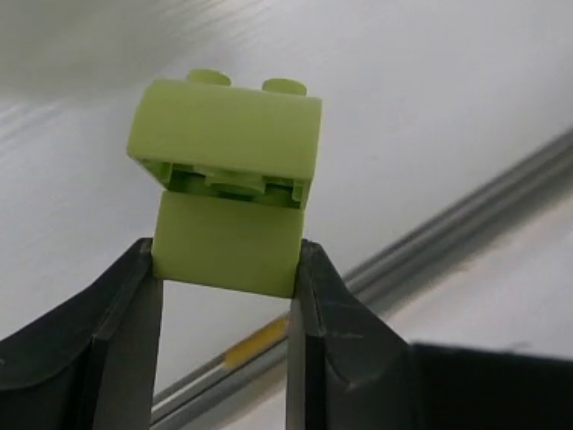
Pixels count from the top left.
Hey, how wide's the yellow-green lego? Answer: 3.1 cm
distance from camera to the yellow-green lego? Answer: 10.2 cm
